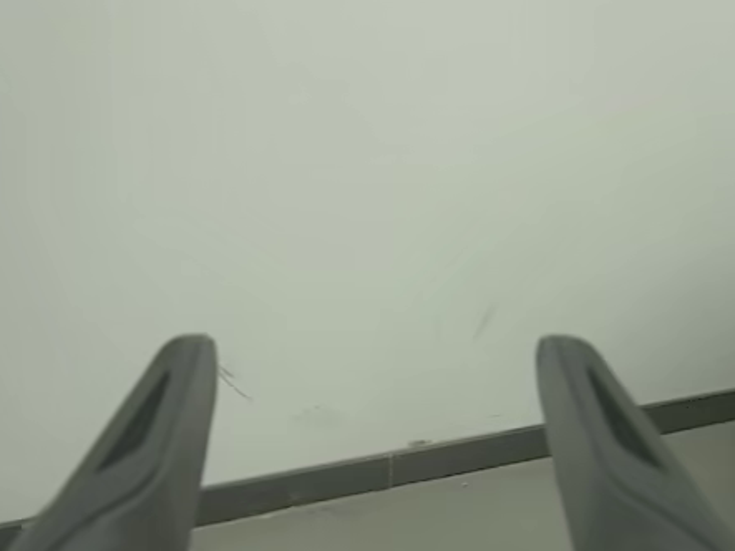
- the point at x=191, y=15 vs the point at x=314, y=535 nearer camera: The point at x=191, y=15.
- depth order the point at x=183, y=50 vs the point at x=641, y=488 - farther: The point at x=183, y=50.
- the point at x=486, y=105/the point at x=642, y=477 farther from lens: The point at x=486, y=105.
